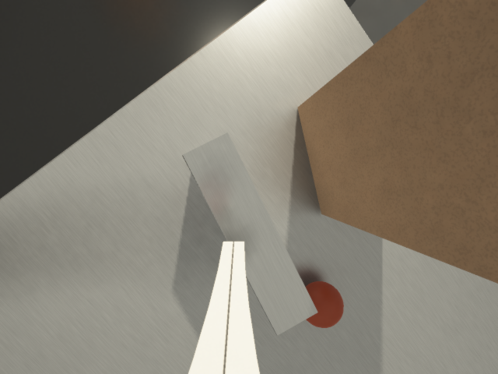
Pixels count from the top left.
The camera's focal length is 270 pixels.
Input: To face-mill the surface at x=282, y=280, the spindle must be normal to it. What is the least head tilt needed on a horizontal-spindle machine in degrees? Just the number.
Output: 90
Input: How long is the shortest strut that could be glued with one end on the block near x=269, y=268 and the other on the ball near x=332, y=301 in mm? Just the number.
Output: 14
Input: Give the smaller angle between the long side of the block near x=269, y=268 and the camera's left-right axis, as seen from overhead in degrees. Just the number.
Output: 63
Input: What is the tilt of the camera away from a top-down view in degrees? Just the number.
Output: 7
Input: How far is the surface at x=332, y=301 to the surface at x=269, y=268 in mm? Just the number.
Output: 93
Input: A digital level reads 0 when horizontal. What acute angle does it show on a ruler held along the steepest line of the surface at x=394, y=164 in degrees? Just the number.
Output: 90
